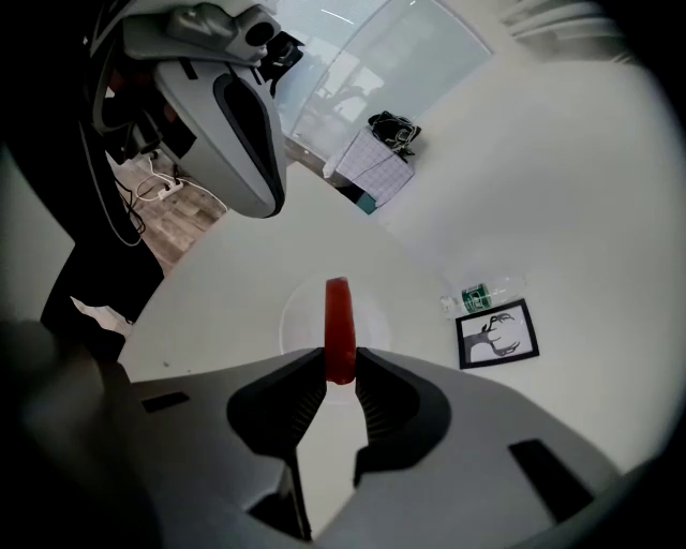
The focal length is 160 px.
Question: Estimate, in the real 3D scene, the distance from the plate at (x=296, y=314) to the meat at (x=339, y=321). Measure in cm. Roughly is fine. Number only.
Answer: 8

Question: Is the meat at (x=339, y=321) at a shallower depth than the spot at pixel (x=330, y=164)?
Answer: yes

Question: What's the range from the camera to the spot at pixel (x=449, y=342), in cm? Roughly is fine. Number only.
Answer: 35

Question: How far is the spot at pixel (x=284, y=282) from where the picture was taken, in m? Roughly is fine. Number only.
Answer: 0.18

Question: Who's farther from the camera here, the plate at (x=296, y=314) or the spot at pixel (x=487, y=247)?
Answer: spot at pixel (x=487, y=247)

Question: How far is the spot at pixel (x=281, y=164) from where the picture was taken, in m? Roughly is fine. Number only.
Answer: 0.09

